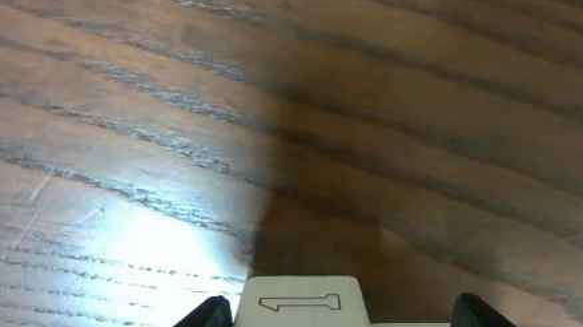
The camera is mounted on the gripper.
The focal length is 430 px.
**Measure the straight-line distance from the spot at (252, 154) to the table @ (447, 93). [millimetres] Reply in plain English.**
Around 50 mm, point to point.

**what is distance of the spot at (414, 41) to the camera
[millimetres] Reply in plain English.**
It's about 101 mm away.

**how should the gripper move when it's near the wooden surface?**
Stay just clear of the wood and don't drag the fingertips, so the finish doesn't get scratched.

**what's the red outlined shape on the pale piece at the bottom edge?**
The outline is dark, not red.

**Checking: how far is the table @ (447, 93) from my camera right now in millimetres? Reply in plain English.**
Roughly 103 mm.

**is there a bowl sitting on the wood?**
No, there's no bowl in view.

